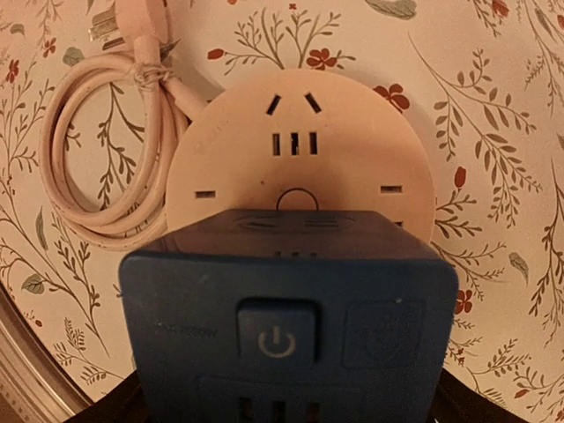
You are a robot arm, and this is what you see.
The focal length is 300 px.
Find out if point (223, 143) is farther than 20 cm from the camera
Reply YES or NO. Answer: NO
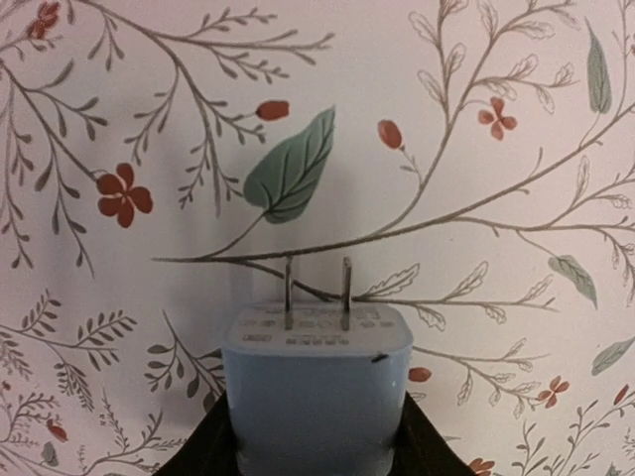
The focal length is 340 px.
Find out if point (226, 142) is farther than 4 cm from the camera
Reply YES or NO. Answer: YES
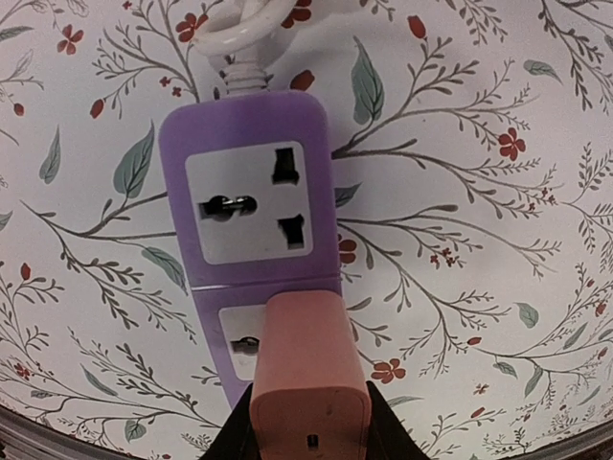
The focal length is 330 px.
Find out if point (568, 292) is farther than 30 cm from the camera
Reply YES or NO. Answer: NO
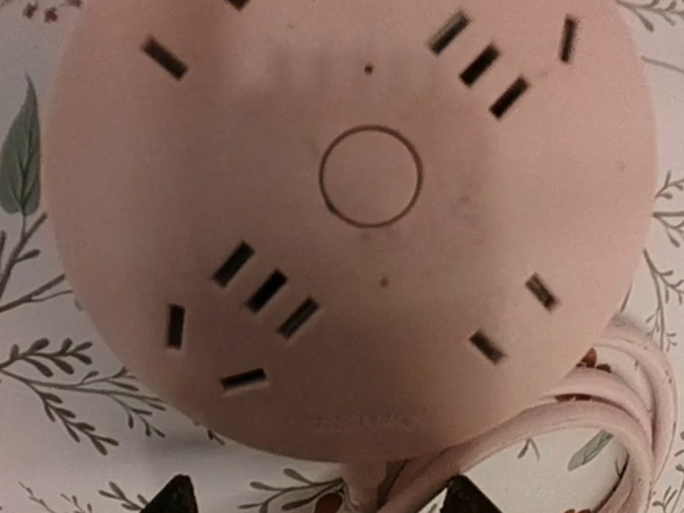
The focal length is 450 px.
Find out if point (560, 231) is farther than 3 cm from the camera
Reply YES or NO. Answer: YES
